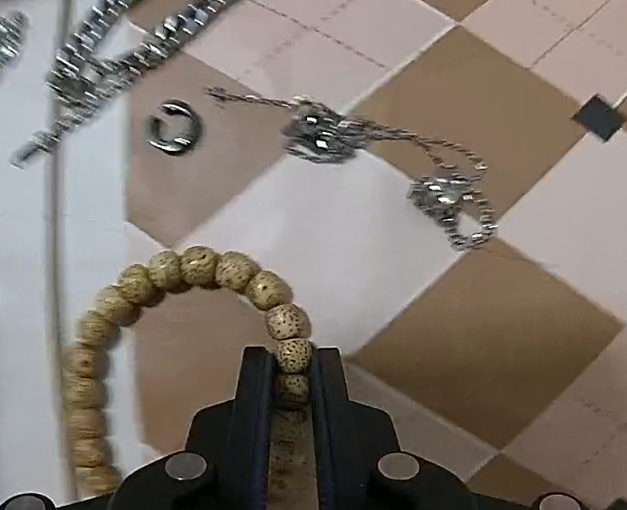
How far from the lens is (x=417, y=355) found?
0.131 meters

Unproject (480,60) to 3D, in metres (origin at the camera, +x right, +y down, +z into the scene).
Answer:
(0.048, -0.054, 0.136)

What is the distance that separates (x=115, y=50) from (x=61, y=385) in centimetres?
9.7

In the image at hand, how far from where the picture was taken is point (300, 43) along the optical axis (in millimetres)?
137

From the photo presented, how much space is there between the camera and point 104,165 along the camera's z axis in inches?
5.31

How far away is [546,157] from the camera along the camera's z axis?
13.4 centimetres

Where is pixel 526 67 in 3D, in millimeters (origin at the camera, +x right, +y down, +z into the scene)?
(62, -53, 136)

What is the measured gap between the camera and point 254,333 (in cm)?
13.1

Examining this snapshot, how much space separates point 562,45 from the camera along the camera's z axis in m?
0.136

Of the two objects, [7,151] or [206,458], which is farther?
[7,151]

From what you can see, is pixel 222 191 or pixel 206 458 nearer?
pixel 206 458

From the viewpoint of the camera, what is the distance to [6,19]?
139 millimetres

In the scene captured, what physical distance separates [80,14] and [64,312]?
0.298 feet

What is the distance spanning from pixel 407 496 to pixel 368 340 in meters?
0.062

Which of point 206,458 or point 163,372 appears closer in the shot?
point 206,458

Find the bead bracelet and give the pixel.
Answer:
[201, 265]

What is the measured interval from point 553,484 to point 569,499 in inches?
2.90

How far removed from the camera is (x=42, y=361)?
13.1 centimetres
